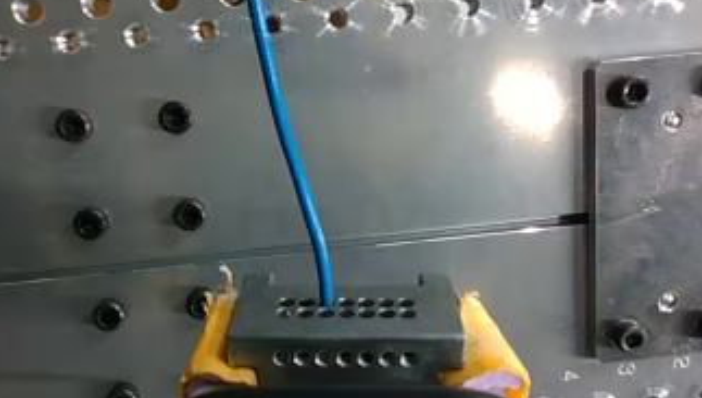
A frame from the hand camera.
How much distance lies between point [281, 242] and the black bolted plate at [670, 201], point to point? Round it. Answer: Just about 13cm.
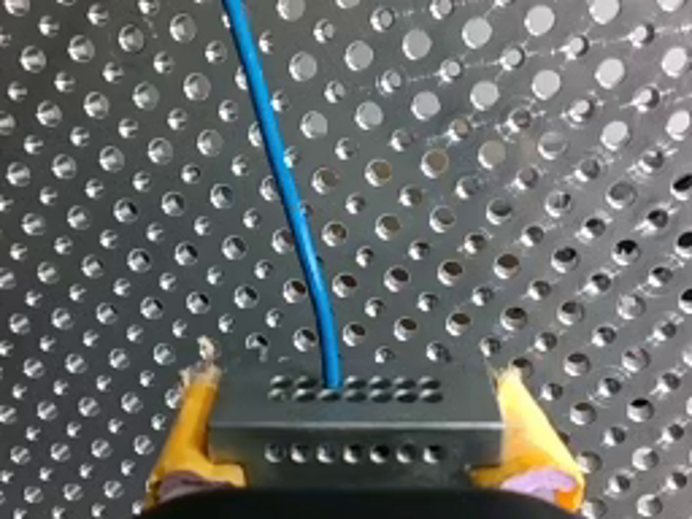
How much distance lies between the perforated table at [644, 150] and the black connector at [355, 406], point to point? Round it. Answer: Just about 19cm.
